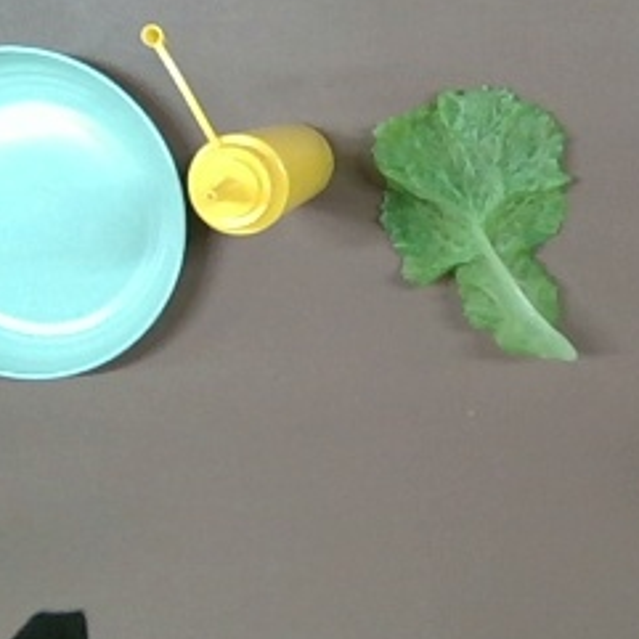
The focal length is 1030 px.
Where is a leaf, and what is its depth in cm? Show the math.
Location: (475, 178)
Opposite edges: (468, 92), (479, 327)
Size in pixels = sqrt((479 - 468)**2 + (327 - 92)**2) = 235 px
Physical size ~ 13.9 cm
Depth = focal length * physical size / size in pixels = 1030 * 13.9 / 235 = 60.9 cm
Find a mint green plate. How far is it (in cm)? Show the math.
Location: (22, 197)
Opposite edges: (21, 49), (21, 377)
Size in pixels = 377 - 49 = 328 px
Physical size ~ 19.7 cm
Depth = focal length * physical size / size in pixels = 1030 * 19.7 / 328 = 61.9 cm
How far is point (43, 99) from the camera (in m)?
0.610
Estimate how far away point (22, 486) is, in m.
0.662
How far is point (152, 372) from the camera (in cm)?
64.6
